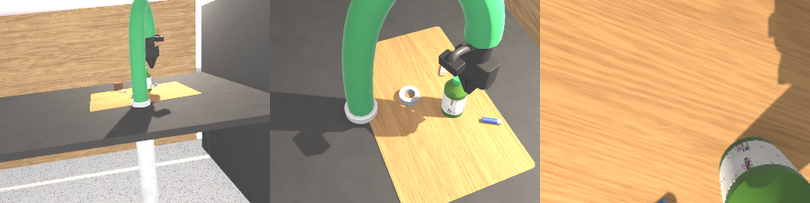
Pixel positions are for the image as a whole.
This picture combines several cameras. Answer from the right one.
the depth at the bottle seen at (770, 199)? Approximately 163 mm.
the depth at point (645, 187)? Approximately 285 mm.
the depth at point (565, 124)? Approximately 286 mm.
the depth at point (731, 105)? Approximately 268 mm.
the depth at point (675, 30)? Approximately 267 mm.
